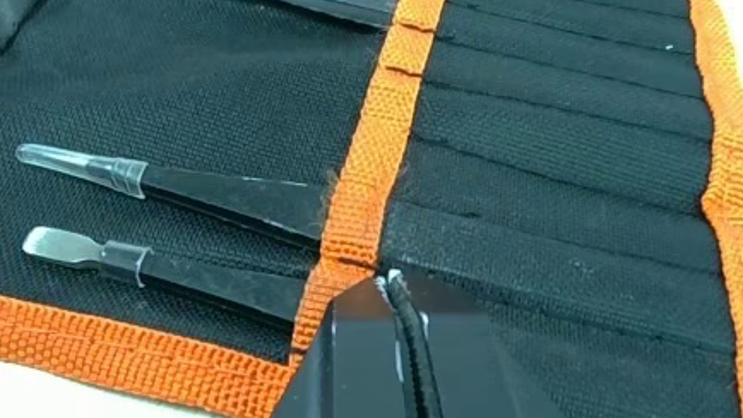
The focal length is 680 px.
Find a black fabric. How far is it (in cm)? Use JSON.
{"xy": [553, 180], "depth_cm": 11.9}
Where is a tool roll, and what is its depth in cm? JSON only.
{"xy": [538, 143], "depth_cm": 12.2}
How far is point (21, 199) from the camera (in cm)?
11.2
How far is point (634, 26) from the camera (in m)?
0.144
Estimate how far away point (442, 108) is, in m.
0.127
